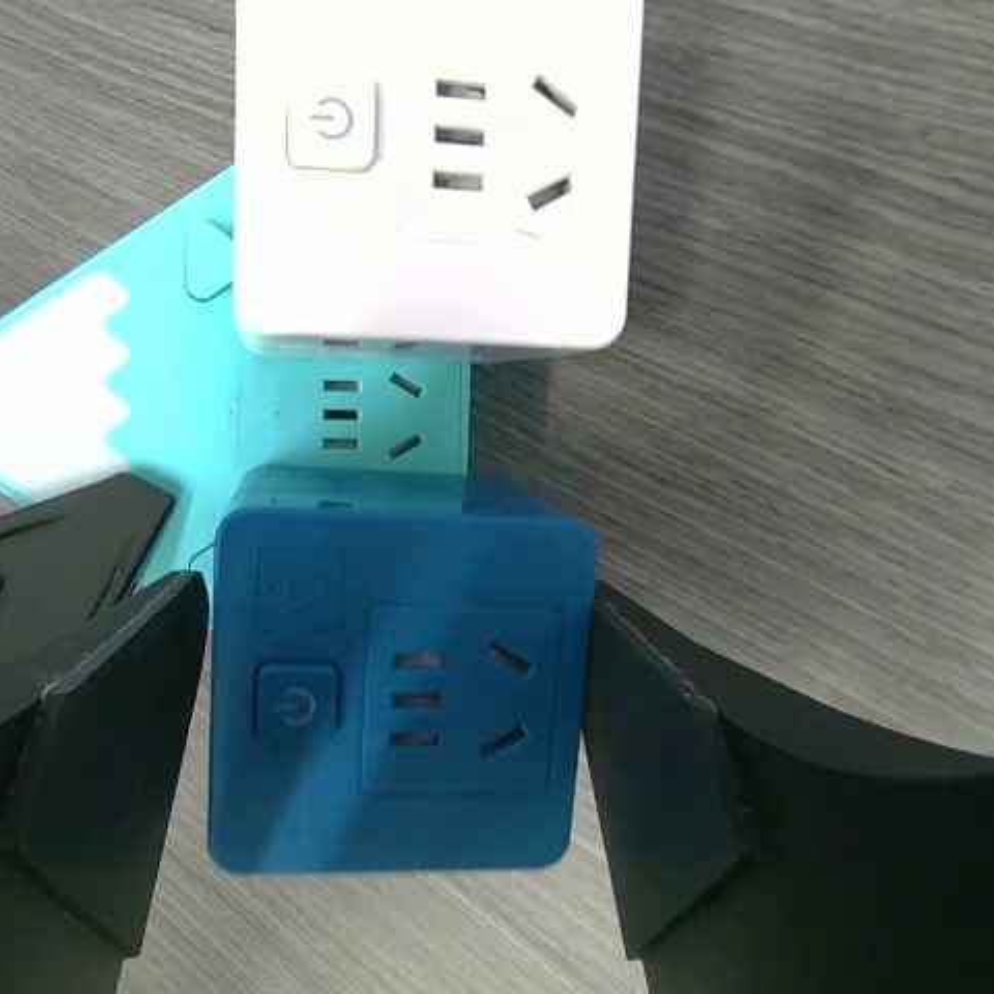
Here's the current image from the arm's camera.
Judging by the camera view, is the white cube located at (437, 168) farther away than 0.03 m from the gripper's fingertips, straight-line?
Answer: Yes
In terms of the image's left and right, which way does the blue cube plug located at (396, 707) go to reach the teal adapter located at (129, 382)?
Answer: Left
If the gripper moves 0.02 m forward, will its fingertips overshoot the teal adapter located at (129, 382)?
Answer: No
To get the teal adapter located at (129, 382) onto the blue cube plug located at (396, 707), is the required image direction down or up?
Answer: Down
